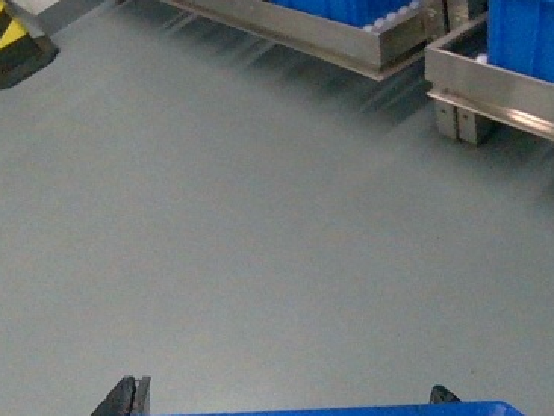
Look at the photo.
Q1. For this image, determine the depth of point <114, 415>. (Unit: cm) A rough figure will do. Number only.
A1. 9

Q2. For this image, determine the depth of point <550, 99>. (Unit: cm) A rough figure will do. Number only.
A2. 105

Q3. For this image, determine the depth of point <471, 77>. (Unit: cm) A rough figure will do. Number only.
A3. 116

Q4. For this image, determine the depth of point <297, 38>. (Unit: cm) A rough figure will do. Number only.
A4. 154

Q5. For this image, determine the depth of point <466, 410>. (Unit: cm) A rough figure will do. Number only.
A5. 7

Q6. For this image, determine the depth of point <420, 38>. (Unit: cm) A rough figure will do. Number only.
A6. 138

